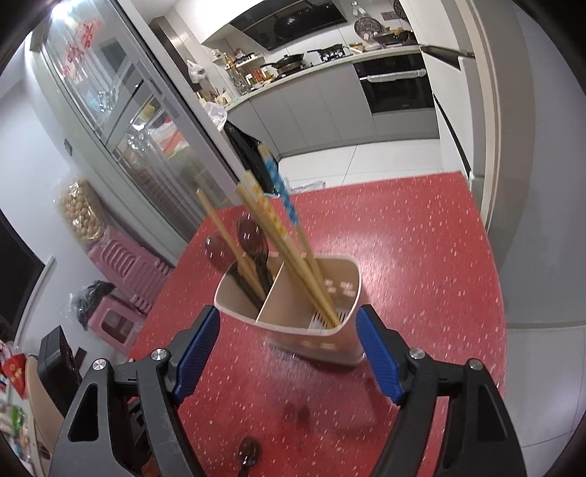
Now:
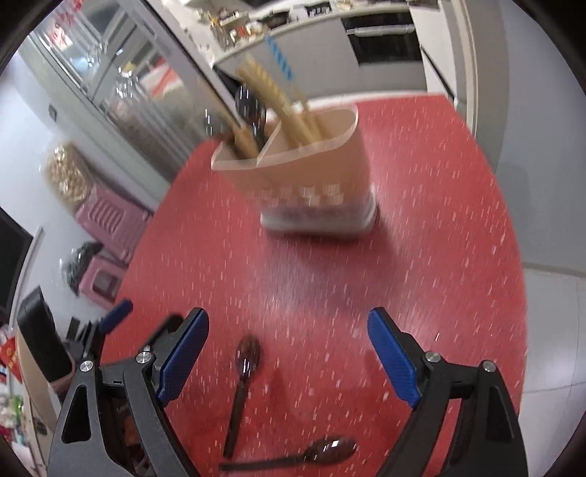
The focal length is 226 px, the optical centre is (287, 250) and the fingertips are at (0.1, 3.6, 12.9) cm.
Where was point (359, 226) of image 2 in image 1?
[353, 361]
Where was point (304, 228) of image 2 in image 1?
[304, 353]
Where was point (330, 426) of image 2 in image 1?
out of view
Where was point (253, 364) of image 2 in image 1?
[253, 460]
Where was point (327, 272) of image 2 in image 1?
[321, 396]
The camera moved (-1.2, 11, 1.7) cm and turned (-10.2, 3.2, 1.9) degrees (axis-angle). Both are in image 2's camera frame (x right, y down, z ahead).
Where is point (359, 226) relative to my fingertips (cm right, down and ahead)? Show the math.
Same point in image 1: (353, 361)
Lens distortion: too large to triangulate
Estimated depth ~ 24.0 cm
Right of the camera ~ 8.1 cm
Down from the camera ~ -2.7 cm
From the fingertips = (right, down, depth) - fingertips = (8.1, -2.7, 24.0) - (0.1, 3.6, 12.9) = (8.0, -6.3, 11.1) cm
Would closing now pinch that exact spot? no
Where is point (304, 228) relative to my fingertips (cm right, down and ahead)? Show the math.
Same point in image 1: (304, 353)
Lens distortion: too large to triangulate
Estimated depth ~ 27.3 cm
Right of the camera ~ 2.2 cm
Down from the camera ~ -2.7 cm
From the fingertips = (right, down, depth) - fingertips = (2.2, -2.7, 27.3) - (0.1, 3.6, 12.9) = (2.1, -6.3, 14.4) cm
Would closing now pinch that exact spot? no
